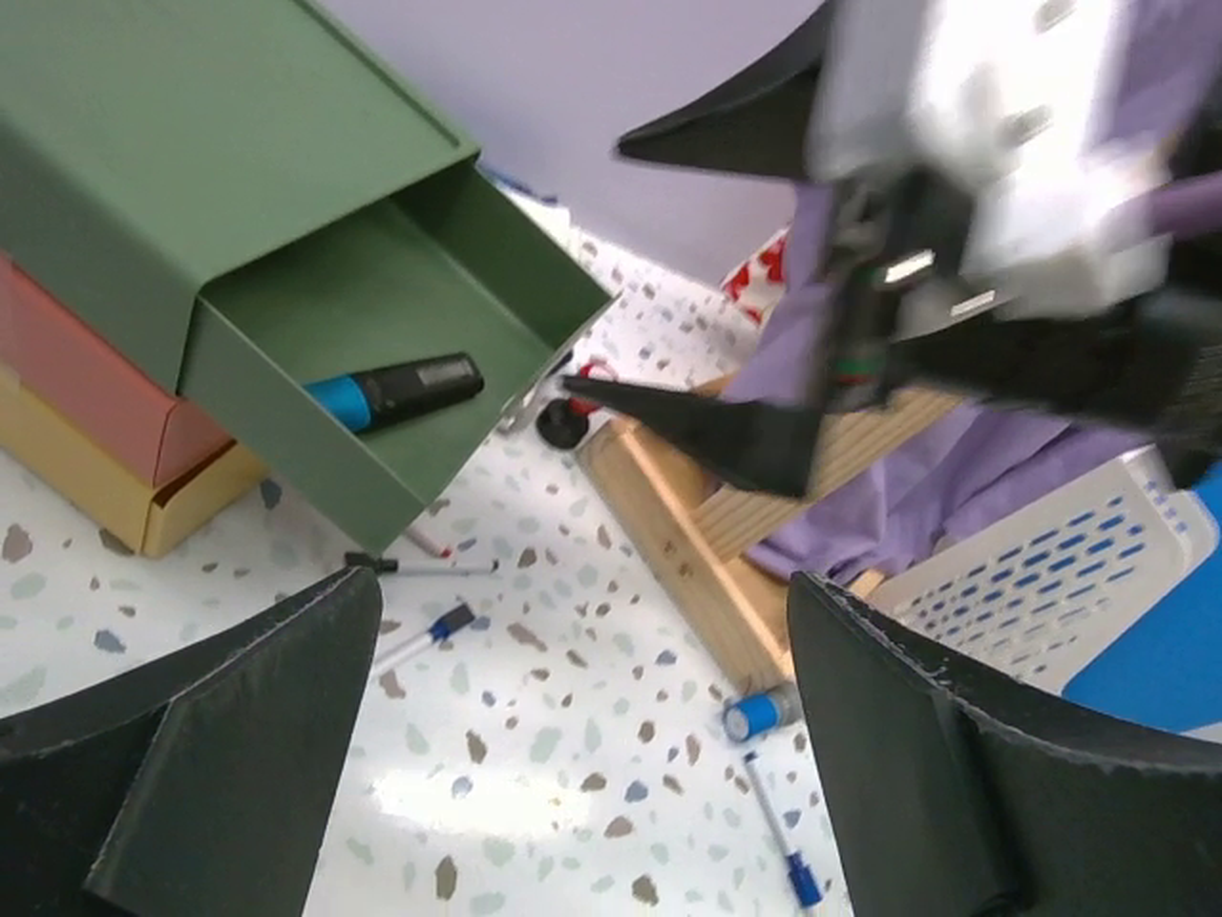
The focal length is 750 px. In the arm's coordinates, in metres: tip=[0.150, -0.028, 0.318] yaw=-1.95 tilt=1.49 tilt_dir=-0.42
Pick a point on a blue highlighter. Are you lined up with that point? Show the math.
Blue highlighter: pixel (371, 400)
Spot straight below the gripper: (280, 841)
Offset right in the image ≈ -0.031 m (as if seen from straight overhead; perspective puts the point's pixel right of the landing spot)
Offset up in the image ≈ 0.152 m
Image right, in the arm's axes = (cos(yaw), sin(yaw)) = (cos(-1.95), sin(-1.95)) = (-0.370, -0.929)
Image up, in the arm's axes = (-sin(yaw), cos(yaw)) = (0.929, -0.370)
Move = offset right × image right + offset up × image up = -0.031 × (-0.370, -0.929) + 0.152 × (0.929, -0.370) = (0.153, -0.027) m
New position = tip + move = (0.150, -0.028) + (0.153, -0.027) = (0.303, -0.055) m
Length of the move = √(0.153² + (-0.027)²) = 0.155 m
Lined up (within 0.02 m)? 0.155 ≥ 0.02, so no
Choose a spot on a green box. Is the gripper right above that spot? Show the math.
Green box: pixel (231, 190)
Spot straight below the gripper: (280, 841)
Offset right in the image ≈ -0.106 m
Offset up in the image ≈ 0.183 m
Image right, in the arm's axes = (cos(yaw), sin(yaw)) = (cos(-1.95), sin(-1.95)) = (-0.370, -0.929)
Image up, in the arm's axes = (-sin(yaw), cos(yaw)) = (0.929, -0.370)
Move = offset right × image right + offset up × image up = -0.106 × (-0.370, -0.929) + 0.183 × (0.929, -0.370) = (0.209, 0.031) m
New position = tip + move = (0.150, -0.028) + (0.209, 0.031) = (0.359, 0.003) m
Length of the move = √(0.209² + 0.031²) = 0.211 m
Lined up (within 0.02 m)? 0.211 ≥ 0.02, so no
